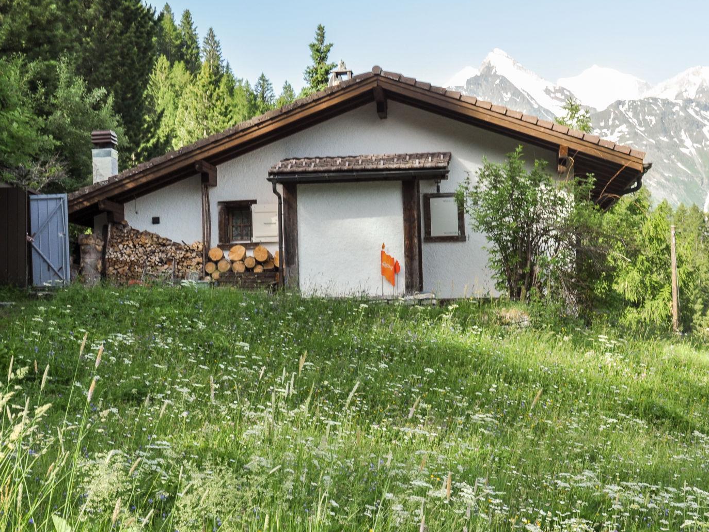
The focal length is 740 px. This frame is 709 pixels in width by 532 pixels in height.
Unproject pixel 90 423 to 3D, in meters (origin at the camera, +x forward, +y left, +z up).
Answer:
(6.90, 2.40, -1.44)

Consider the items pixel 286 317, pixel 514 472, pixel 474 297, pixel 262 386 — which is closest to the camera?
pixel 514 472

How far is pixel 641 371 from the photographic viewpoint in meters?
11.9

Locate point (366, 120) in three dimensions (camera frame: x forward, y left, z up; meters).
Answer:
(19.62, -0.35, 3.83)

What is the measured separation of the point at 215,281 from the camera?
19199 millimetres

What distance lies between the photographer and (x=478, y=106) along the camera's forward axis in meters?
18.0

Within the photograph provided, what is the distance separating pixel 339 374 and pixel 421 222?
9.17m

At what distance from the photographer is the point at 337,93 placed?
18901 millimetres

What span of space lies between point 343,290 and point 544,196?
204 inches

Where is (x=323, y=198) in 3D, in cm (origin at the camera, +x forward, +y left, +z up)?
(1806, 74, 163)

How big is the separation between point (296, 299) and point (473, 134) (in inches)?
281

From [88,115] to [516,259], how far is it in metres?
20.6

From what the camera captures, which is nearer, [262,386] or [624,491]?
[624,491]

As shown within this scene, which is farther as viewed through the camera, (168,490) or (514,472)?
(514,472)

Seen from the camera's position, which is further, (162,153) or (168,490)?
(162,153)

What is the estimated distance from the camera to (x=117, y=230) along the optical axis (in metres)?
20.6

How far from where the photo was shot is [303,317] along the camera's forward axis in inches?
525

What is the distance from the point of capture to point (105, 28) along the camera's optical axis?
3866cm

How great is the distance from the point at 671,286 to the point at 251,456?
38.1 meters

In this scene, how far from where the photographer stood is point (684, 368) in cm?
1257

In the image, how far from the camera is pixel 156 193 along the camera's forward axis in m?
20.6

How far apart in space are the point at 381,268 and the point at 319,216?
201 cm

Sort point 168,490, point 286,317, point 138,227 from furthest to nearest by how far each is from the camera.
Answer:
1. point 138,227
2. point 286,317
3. point 168,490
